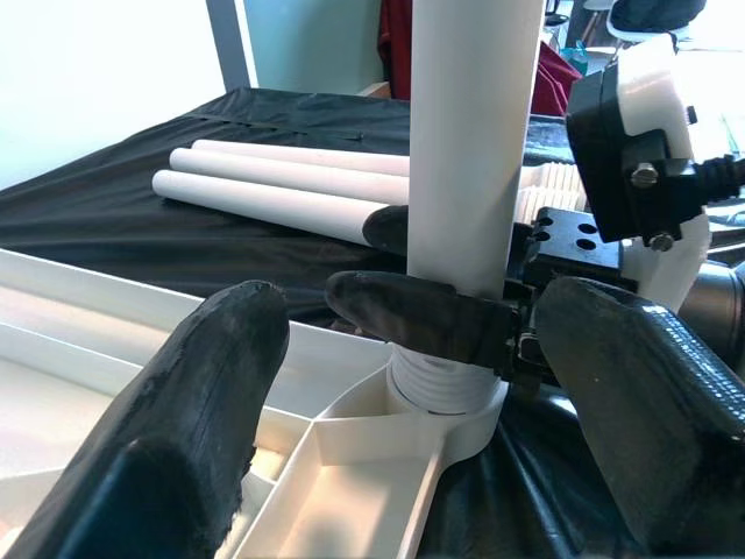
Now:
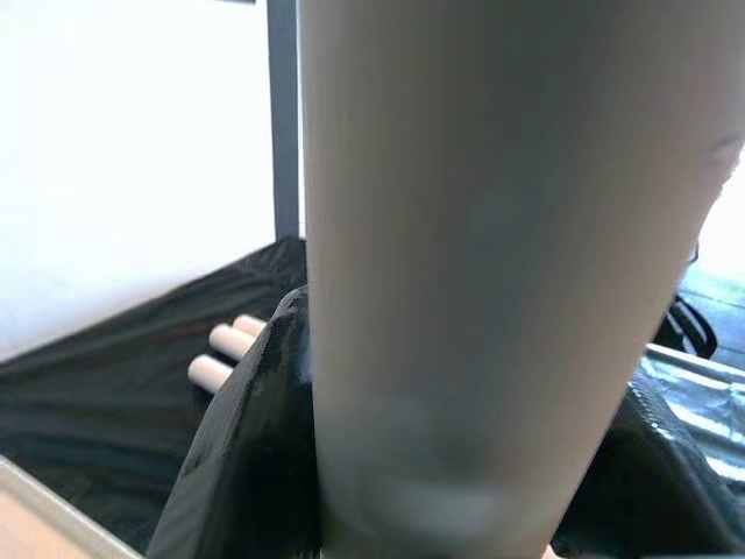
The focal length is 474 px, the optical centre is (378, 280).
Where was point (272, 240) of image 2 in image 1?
[224, 92]
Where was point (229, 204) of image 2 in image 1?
[170, 54]
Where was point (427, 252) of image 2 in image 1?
out of view
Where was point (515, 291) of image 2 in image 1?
out of view
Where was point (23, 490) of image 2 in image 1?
[10, 264]
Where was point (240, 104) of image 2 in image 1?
out of view
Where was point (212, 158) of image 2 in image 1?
out of view
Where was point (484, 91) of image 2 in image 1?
out of view
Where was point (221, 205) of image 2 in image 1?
[162, 55]
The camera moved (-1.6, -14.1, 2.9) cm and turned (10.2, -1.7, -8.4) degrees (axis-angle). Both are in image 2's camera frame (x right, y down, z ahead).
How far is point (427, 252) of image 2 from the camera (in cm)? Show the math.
In image 1: out of view, so can't triangulate
Depth by eye ≈ 5.0 cm
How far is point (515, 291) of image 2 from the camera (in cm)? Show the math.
In image 1: out of view, so can't triangulate
Depth by eye ≈ 5.0 cm
